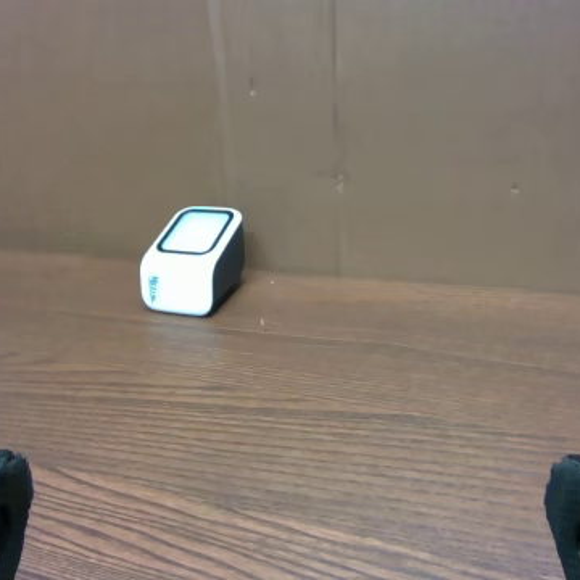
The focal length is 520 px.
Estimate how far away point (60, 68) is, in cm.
68.5
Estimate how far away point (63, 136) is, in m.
0.729
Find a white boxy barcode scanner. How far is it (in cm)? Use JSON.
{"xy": [192, 266], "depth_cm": 55.8}
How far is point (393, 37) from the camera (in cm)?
53.6
